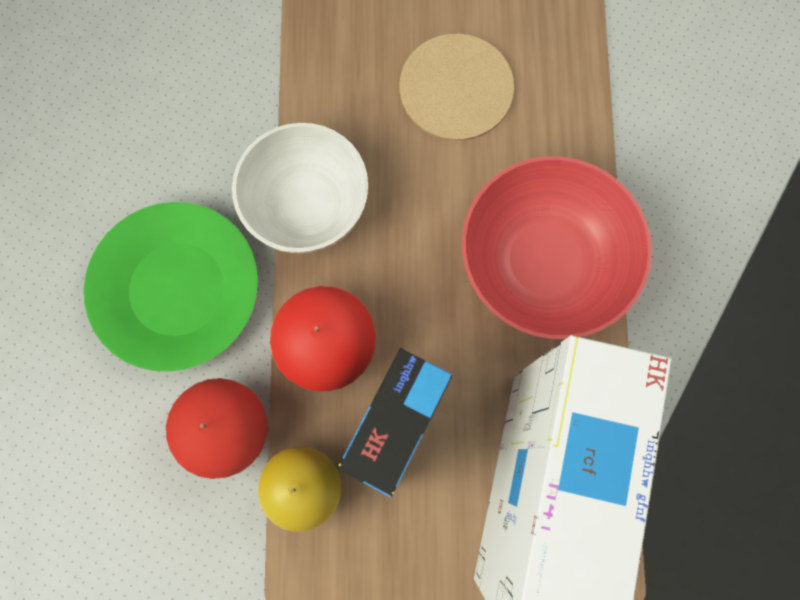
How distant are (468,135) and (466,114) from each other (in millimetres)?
20

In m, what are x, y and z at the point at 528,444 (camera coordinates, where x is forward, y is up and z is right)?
(0.461, -0.090, 0.080)

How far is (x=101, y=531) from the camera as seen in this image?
0.588m

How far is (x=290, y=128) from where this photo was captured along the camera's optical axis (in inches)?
23.98

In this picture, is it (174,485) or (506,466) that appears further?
(174,485)

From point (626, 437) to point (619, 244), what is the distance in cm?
25.8

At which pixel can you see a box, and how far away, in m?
(395, 422), 0.452 m

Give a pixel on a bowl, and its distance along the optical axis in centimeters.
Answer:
(556, 247), 62.7 centimeters

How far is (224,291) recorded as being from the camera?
0.623 m

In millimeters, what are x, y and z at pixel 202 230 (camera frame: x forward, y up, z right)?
(627, 59, -168)

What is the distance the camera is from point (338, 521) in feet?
1.924

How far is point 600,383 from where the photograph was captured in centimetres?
39.5

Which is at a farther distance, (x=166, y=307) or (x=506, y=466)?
(x=166, y=307)

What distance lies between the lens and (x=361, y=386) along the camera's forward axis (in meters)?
0.608

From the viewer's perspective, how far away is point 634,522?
0.380 meters

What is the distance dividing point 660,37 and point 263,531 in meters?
0.554

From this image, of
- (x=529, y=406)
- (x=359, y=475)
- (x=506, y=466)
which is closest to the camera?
(x=359, y=475)

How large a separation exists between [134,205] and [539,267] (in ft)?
1.161

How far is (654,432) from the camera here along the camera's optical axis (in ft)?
1.278
